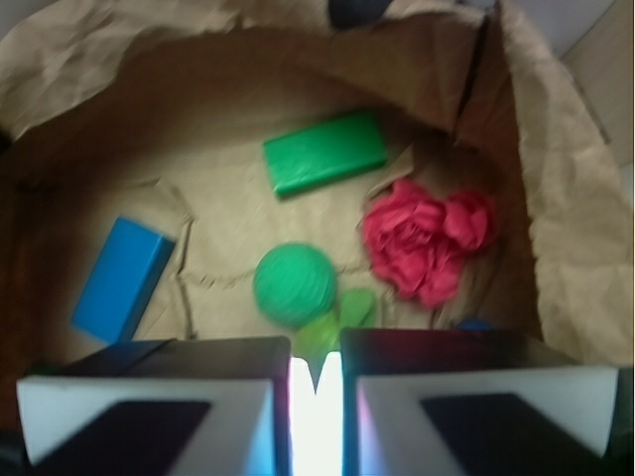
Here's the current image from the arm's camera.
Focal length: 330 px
Wider than 2 in? I mean the green block at (342, 148). nope
Please tell me how long the green block at (342, 148) is. [inches] Digits only. 2.4
